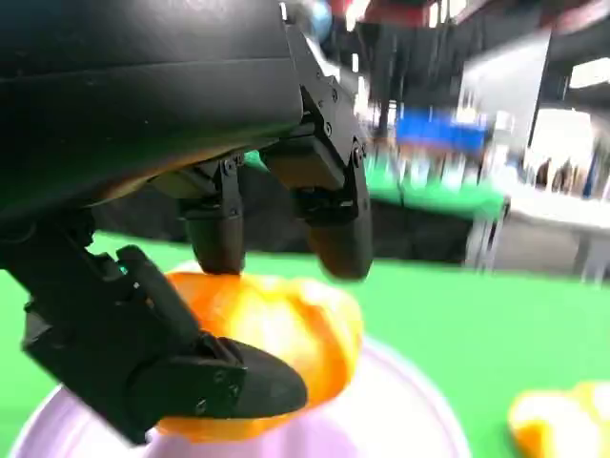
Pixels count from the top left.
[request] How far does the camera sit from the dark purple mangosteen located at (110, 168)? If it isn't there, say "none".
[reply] none
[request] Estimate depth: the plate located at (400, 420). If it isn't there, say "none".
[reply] Its depth is about 21.0 centimeters.
